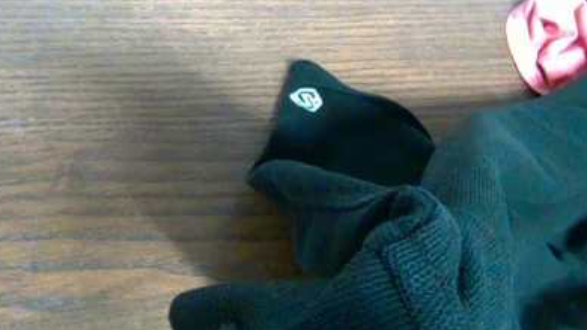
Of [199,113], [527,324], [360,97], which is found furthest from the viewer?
[360,97]

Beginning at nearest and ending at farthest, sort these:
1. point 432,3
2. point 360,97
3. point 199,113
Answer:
point 199,113
point 360,97
point 432,3

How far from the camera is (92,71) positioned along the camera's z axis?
282 millimetres

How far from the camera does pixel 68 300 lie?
230mm

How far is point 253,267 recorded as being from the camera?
264 millimetres

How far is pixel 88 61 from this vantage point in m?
0.284

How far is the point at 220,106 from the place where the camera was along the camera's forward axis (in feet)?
0.975

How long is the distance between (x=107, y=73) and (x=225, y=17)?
0.288 ft

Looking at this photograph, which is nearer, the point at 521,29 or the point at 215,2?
the point at 215,2

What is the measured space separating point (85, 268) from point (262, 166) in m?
0.108

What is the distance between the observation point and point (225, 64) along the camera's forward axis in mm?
310

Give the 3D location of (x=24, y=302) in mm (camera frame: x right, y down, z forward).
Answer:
(-129, 66, 224)

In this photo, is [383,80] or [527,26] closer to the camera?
[383,80]

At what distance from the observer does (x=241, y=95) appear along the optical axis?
0.305 meters

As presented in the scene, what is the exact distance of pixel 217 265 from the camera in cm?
25.8

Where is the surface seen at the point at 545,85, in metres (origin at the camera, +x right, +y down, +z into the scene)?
(0.189, -0.060, 0.383)

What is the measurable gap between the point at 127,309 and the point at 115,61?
0.481ft

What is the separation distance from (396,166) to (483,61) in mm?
137

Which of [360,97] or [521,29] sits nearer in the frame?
[360,97]

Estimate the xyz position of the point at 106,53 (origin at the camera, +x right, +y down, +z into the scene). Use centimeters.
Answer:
(-11.4, -6.7, 28.9)

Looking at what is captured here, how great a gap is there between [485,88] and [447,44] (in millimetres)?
42

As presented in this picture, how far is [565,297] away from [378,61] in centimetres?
18.5

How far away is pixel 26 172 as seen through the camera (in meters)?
0.248
